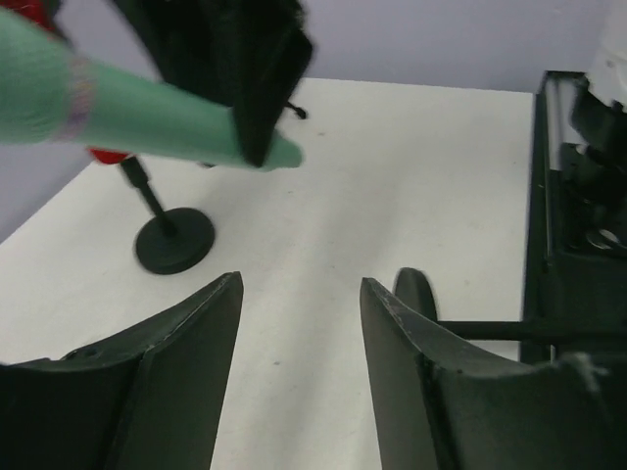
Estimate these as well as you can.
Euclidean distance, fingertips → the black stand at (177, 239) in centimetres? ~39.1 centimetres
